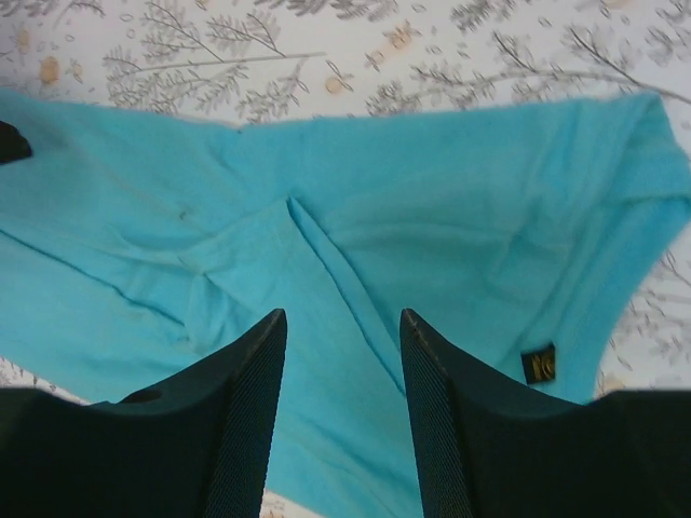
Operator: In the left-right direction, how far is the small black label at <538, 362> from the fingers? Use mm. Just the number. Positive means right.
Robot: 91
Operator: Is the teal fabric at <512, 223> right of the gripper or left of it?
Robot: right
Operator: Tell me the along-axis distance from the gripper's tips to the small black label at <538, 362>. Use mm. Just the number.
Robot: 11
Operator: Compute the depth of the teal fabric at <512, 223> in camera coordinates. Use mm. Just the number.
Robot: 194
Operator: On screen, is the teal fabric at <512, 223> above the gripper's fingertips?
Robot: yes
